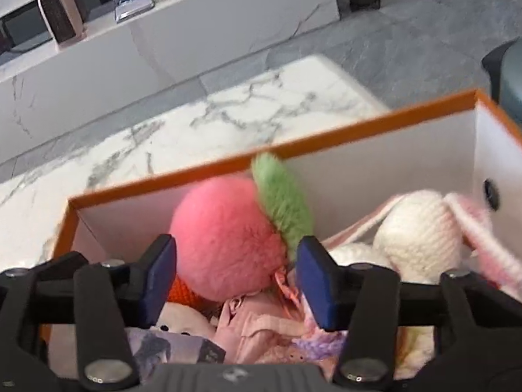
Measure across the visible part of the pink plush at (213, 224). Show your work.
True size: about 7.1 cm
Edge pixels: (194, 186), (248, 292)
Size in pixels = sqrt((248 - 194)^2 + (292 - 186)^2) = 119 px
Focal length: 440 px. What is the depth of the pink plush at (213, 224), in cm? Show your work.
Depth = focal length * true size / size in pixels = 440 * 7.1 / 119 = 26.3 cm
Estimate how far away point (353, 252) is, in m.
0.21
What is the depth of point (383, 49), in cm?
140.6
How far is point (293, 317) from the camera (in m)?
0.23
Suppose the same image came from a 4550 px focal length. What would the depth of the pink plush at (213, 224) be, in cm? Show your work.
Depth = focal length * true size / size in pixels = 4550 * 7.1 / 119 = 271.5 cm
